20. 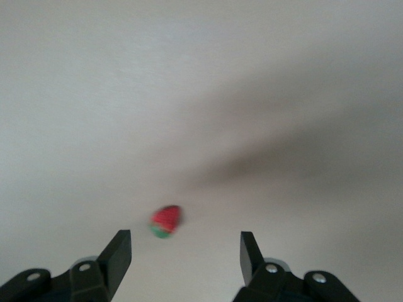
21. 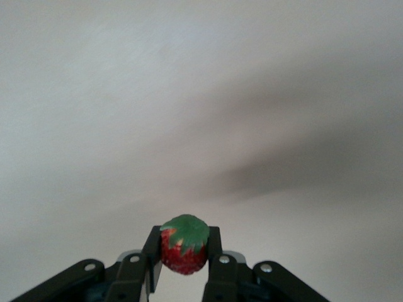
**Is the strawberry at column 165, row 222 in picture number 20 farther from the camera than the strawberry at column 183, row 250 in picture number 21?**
Yes.

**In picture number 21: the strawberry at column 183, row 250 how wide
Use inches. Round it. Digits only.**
1

